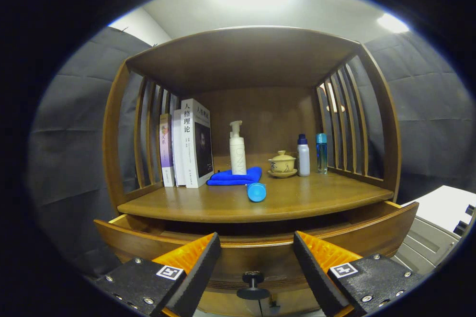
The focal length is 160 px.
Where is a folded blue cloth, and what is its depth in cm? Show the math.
Location: (234, 178)
Edges: (207, 180), (261, 174)
Apparent span = √((261 - 207)² + (180 - 174)²) = 54 px
Actual span ≈ 14.8 cm
Distance from the camera = focal length · actual span / apparent span = 160 · 14.8 / 54 = 43.9 cm
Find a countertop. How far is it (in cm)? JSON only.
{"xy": [308, 198], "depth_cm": 25.5}
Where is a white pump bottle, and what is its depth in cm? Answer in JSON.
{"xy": [237, 151], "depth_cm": 44.0}
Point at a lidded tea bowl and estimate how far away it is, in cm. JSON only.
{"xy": [282, 164], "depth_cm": 42.9}
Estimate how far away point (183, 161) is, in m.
0.379
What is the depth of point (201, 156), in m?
0.427
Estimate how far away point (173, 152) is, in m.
0.380
